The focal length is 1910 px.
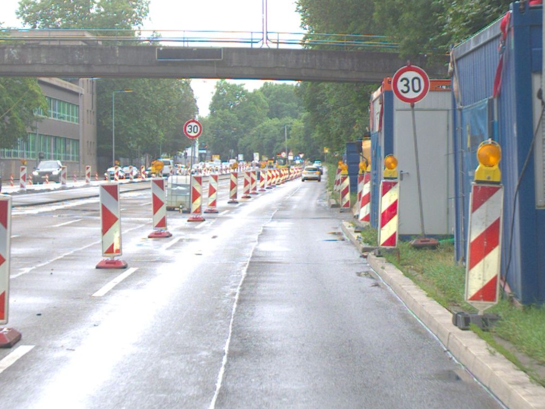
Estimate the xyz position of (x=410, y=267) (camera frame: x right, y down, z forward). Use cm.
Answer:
(187, 85, 2585)

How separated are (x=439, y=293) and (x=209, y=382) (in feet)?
25.1

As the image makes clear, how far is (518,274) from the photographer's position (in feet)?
60.9

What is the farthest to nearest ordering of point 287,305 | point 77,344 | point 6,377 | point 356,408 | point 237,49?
point 237,49 > point 287,305 > point 77,344 > point 6,377 > point 356,408

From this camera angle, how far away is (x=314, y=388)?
1330 cm

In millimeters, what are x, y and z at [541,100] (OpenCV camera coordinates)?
(2417, -932, 17163)

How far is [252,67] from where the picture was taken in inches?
2783

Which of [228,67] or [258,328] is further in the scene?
[228,67]

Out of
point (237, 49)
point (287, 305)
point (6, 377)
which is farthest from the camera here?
point (237, 49)

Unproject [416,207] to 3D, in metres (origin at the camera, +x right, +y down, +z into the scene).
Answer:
(2.23, 0.05, 29.59)

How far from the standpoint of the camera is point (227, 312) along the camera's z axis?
1967 cm

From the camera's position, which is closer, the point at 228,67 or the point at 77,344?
the point at 77,344

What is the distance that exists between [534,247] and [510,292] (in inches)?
37.2

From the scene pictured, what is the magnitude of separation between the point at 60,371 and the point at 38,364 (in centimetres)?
61

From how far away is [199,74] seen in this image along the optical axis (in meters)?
59.9

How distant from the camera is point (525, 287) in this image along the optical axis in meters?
18.0

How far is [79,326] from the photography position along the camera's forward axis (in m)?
17.8

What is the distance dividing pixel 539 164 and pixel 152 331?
12.7 ft

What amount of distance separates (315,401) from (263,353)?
9.94 feet

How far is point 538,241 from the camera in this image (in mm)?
17170

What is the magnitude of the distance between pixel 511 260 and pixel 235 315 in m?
3.81

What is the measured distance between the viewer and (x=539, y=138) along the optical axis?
17.2 m

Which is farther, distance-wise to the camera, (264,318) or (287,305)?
(287,305)
